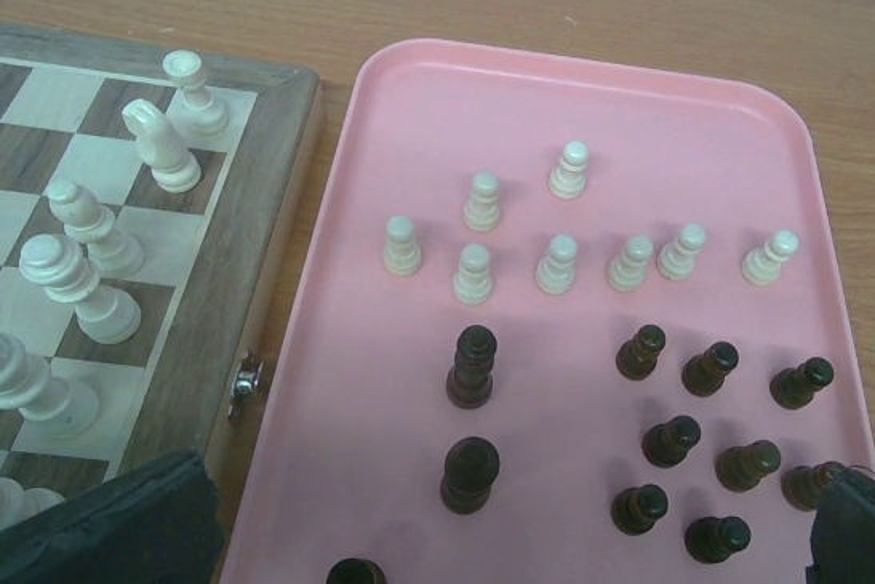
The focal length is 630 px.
### Is the board at [211, 239] right of the gripper or left of it?
Options: right | left
left

### In this image, is the pink tray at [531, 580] less than 20 cm from the tips of the fingers?
Options: No | Yes
Yes

### depth from camera for the board at [211, 239]
Options: 23 cm | 11 cm
23 cm

